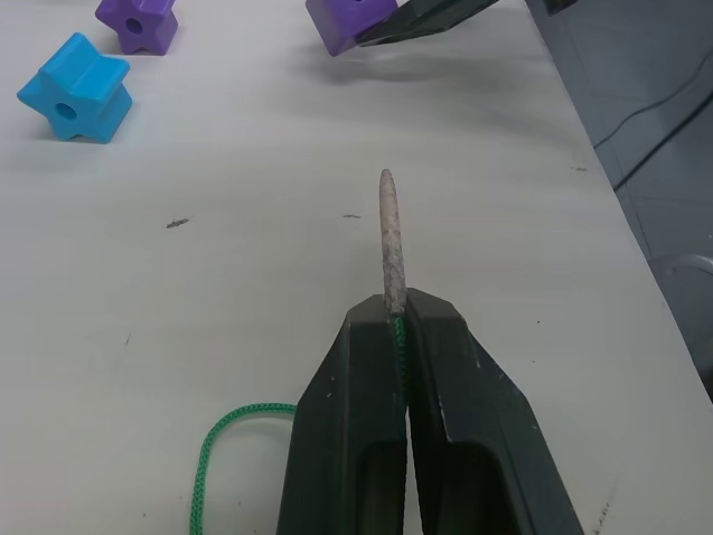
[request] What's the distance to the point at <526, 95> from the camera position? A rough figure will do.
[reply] About 0.21 m
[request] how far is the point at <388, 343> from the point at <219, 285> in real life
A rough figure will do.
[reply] About 0.09 m
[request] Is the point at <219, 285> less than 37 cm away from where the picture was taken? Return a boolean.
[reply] True
